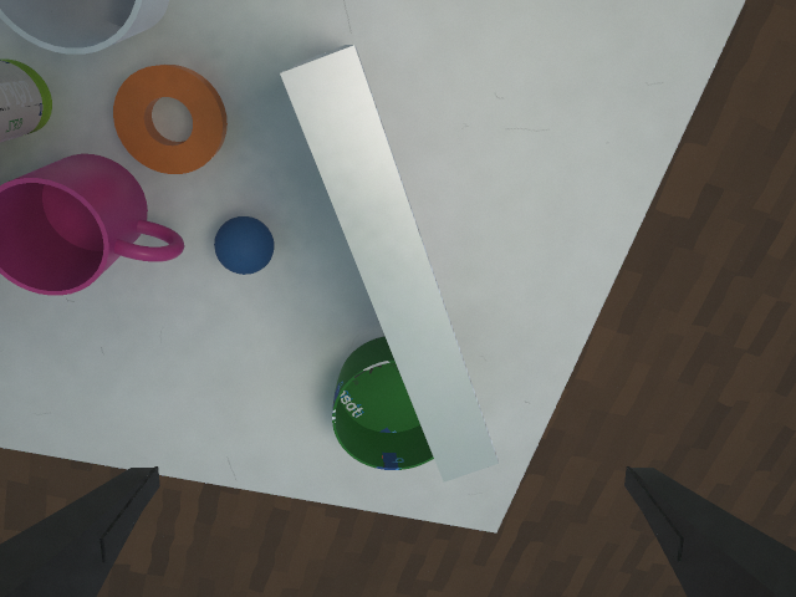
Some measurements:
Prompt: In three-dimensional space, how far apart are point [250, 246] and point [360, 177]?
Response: 20 centimeters.

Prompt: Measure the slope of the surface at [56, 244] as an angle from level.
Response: 90 deg.

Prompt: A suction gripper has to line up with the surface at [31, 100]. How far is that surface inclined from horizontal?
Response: 90 deg.

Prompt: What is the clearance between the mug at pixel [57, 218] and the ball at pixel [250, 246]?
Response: 2 centimeters.

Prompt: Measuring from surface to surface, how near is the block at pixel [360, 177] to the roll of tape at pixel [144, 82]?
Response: 6 centimeters.

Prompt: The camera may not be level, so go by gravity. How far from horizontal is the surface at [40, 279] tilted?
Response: 90 deg.

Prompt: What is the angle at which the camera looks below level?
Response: 66 deg.

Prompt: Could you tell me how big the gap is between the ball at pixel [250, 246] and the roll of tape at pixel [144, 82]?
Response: 4 centimeters.

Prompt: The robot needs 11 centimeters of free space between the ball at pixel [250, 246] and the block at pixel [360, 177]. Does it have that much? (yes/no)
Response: No.

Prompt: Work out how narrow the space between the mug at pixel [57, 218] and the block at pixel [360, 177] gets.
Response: 12 centimeters.

